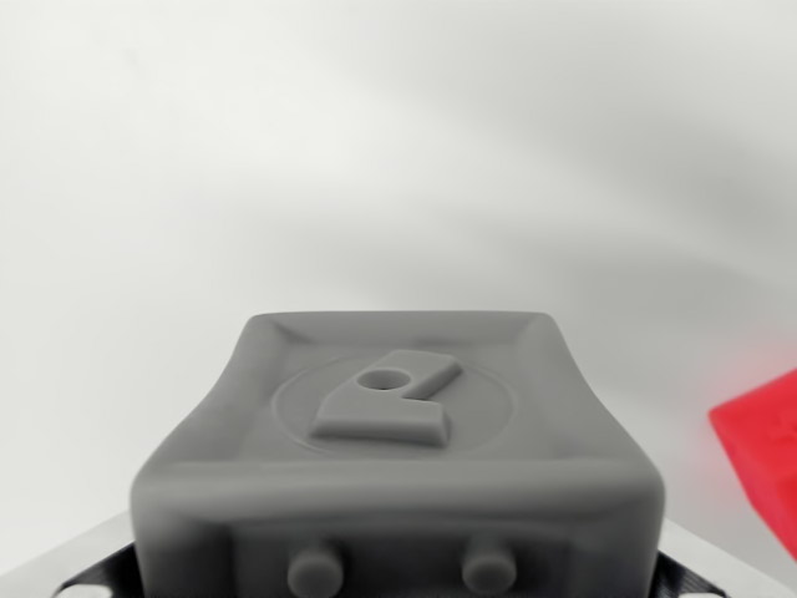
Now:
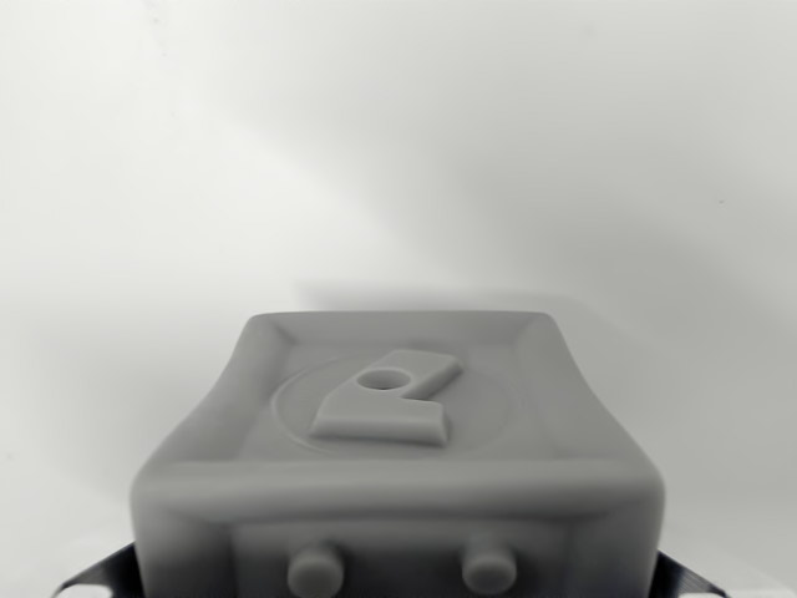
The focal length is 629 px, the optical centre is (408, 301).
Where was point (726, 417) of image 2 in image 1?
[498, 209]
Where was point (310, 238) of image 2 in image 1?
[239, 159]
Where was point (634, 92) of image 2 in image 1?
[386, 37]
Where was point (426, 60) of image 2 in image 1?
[273, 47]
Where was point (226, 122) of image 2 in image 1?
[178, 106]
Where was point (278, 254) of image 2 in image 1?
[224, 173]
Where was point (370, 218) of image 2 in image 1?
[267, 140]
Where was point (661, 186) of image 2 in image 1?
[418, 84]
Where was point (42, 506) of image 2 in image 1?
[132, 352]
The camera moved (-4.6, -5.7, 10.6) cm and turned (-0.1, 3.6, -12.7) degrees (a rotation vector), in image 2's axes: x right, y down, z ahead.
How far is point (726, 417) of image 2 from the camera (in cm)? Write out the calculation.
Match in image 1: (498, 209)
Lens distortion: small
Without the rotation = (498, 209) rotated by (0.1, -3.6, 12.7) degrees = (476, 226)
Parallax in x = 476 - 726 = -250 px
Pixels from centre = 476 - 408 = 68 px
Depth = (focal length × move right - pixels from centre × move ahead) / parallax = (629 × (-4.6) - 68 × 10.6) / (-250) = (-2893.4 - 720.8) / (-250) = -3614.2 / (-250) = 14.5 cm
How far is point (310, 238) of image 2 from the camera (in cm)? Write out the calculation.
Match in image 1: (239, 159)
Lens distortion: small
Without the rotation = (239, 159) rotated by (0.1, -3.6, 12.7) degrees = (233, 117)
Parallax in y = 117 - 238 = -121 px
Pixels from centre = 117 - 301 = -184 px
Depth = (focal length × move down - pixels from centre × move ahead) / parallax = (629 × (-5.7) - (-184) × 10.6) / (-121) = (-3585.3 - (-1950.4)) / (-121) = -1634.9 / (-121) = 13.5 cm
